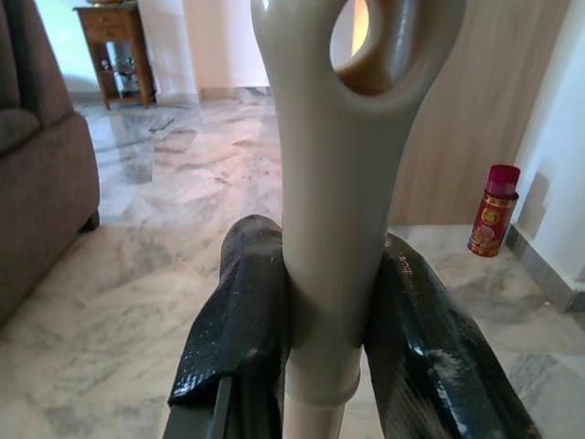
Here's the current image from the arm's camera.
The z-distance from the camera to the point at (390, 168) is 65 mm.
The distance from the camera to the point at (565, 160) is 1071 mm.
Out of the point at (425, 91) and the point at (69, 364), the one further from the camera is the point at (69, 364).
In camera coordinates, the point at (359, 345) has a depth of 90 mm.
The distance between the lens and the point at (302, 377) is 92 mm.
